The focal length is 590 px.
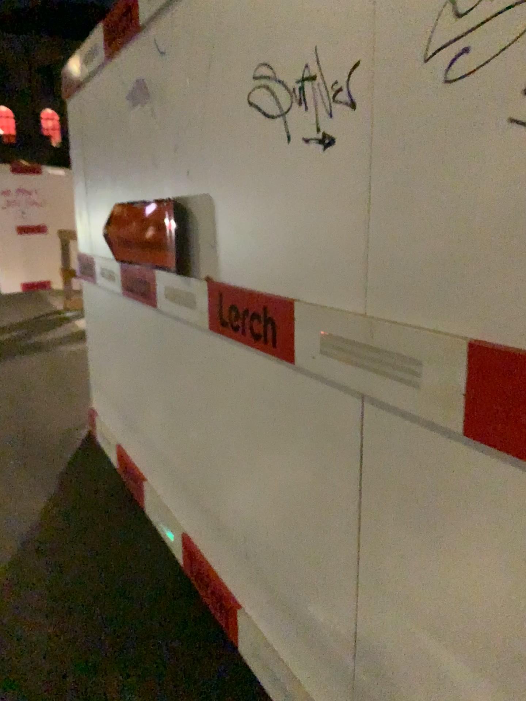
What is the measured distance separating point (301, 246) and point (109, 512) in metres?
1.86

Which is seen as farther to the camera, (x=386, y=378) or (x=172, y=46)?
(x=172, y=46)

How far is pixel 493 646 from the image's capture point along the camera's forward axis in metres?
0.91

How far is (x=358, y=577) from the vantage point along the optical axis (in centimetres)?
121

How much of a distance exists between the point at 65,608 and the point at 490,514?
167 cm

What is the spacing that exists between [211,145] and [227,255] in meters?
0.31

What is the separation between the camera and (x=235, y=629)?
1.81 m

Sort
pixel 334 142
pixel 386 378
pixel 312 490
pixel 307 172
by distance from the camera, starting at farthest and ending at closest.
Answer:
pixel 312 490 → pixel 307 172 → pixel 334 142 → pixel 386 378

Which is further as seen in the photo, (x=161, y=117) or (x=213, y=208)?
(x=161, y=117)

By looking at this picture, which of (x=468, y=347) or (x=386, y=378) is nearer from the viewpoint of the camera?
(x=468, y=347)

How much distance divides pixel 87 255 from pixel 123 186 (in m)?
0.65

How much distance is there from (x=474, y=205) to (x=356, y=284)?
0.32m

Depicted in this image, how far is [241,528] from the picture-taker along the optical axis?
1.74 m

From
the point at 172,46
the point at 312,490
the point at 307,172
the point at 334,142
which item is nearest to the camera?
the point at 334,142

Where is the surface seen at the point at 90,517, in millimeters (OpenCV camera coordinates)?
(-763, 778, 2615)

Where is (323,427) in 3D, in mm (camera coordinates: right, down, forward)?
(133, 183, 1271)

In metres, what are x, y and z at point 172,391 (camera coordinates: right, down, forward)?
(-0.33, 0.18, 2.14)

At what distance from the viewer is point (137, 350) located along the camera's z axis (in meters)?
2.54

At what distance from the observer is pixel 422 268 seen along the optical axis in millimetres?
954

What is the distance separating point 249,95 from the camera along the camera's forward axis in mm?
1401

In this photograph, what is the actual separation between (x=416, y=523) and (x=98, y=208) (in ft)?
7.51

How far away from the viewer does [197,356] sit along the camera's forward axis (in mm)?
1895

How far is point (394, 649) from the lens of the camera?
113 cm
